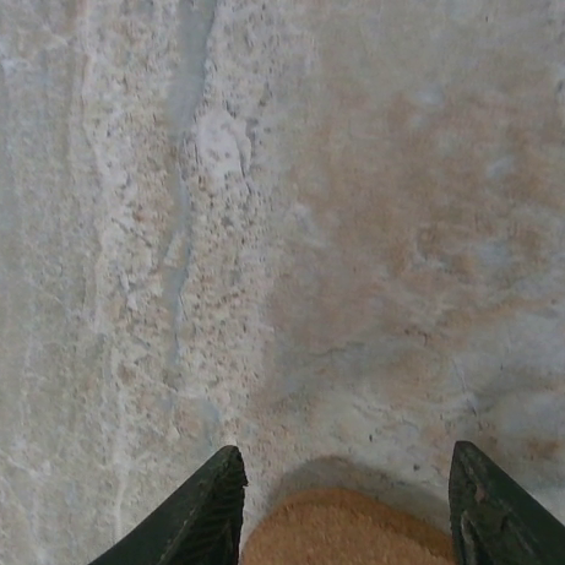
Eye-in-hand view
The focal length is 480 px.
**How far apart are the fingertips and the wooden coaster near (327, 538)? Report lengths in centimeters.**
about 1.8 centimeters

